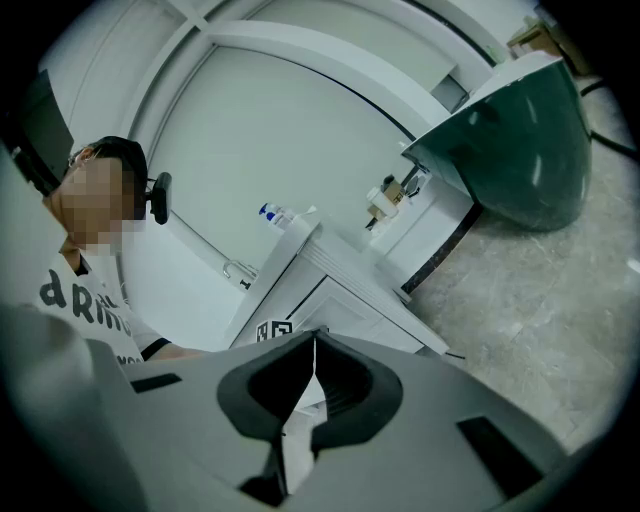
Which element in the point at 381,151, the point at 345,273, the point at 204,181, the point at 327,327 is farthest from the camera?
the point at 204,181

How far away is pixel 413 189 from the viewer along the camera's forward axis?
26.98 inches

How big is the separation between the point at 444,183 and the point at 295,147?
897mm

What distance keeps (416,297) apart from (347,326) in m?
0.619

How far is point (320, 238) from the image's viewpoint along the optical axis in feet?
1.237

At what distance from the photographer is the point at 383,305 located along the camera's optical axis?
0.403 meters

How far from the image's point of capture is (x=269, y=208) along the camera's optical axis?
0.499 m

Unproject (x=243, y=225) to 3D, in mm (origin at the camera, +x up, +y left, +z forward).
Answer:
(234, 539, 1020)

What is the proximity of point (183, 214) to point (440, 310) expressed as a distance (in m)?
1.911

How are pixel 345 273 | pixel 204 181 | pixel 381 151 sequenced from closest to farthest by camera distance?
pixel 345 273
pixel 381 151
pixel 204 181

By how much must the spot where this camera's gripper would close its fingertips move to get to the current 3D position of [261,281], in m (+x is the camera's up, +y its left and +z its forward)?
(-0.006, 0.134, 0.257)

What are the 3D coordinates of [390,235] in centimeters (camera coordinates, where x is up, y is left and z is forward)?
(12.1, -39.0, 76.6)

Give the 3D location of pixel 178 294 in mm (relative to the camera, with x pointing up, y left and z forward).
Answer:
(-341, 1299, 1095)

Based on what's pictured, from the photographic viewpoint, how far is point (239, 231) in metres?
1.037

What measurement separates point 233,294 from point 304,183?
36.07 inches

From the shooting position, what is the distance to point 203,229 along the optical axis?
104.8 centimetres

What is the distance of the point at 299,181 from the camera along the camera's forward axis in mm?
901

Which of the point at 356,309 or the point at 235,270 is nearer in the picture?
the point at 356,309

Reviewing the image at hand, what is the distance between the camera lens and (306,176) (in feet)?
2.911

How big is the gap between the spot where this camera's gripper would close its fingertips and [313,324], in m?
0.365

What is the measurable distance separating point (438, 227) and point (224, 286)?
1.441m

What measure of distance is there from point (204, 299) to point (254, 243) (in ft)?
2.147

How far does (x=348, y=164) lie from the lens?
84.8 centimetres

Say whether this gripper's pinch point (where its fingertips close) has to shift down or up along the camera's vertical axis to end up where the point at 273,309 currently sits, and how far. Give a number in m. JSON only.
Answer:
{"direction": "down", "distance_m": 0.102}

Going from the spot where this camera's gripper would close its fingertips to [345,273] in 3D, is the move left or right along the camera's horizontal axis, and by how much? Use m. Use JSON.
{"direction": "right", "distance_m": 0.077}

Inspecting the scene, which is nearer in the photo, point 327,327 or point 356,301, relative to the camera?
point 356,301
